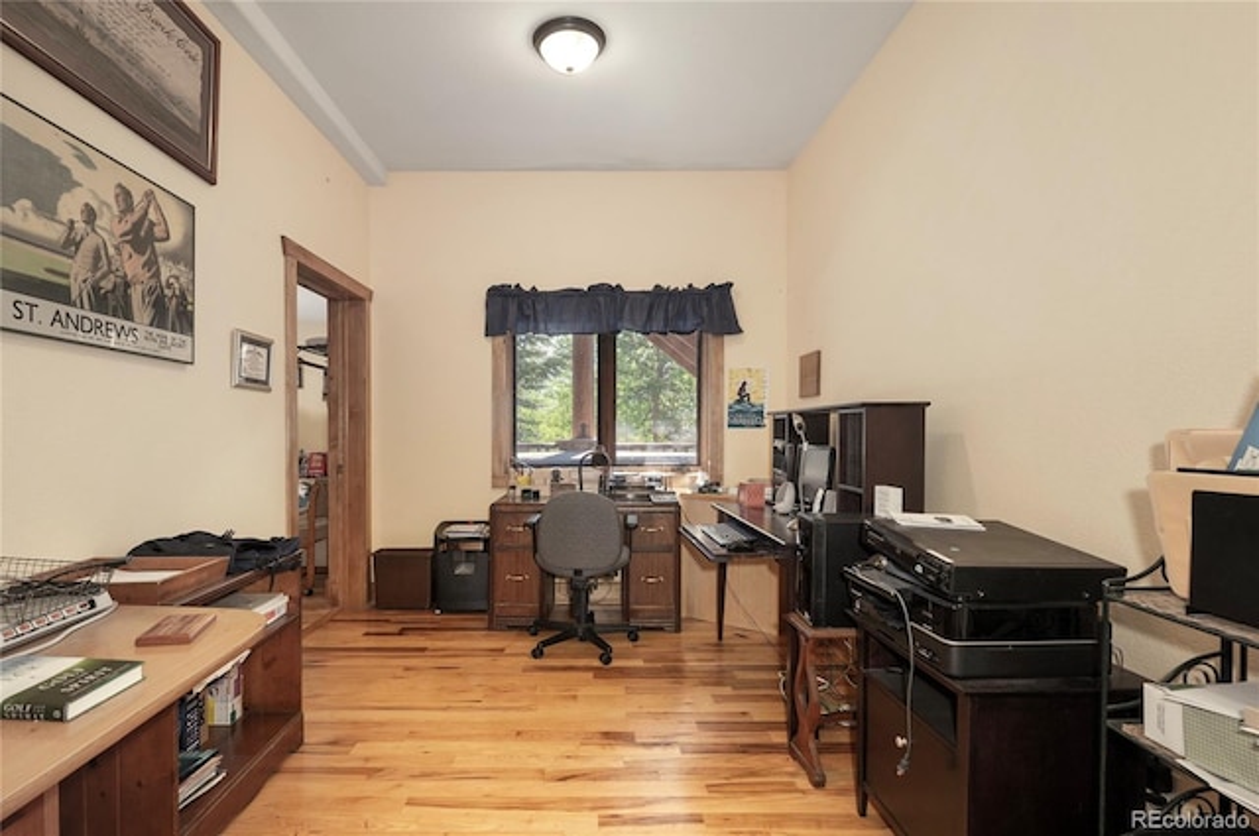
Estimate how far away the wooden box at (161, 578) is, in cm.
167.2
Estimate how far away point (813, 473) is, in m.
2.67
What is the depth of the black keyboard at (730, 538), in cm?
279.5
